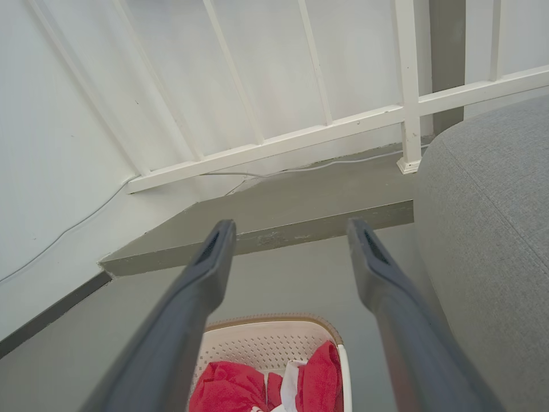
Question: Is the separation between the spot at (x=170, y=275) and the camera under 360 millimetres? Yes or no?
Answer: No

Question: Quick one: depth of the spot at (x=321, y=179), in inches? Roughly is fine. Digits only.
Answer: 35

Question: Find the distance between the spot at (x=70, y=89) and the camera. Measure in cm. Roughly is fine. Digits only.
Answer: 75

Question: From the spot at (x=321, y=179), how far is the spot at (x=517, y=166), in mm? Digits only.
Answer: 627

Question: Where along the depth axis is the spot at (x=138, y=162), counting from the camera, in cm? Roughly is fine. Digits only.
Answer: 87

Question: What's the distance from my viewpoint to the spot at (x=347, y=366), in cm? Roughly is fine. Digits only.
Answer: 34

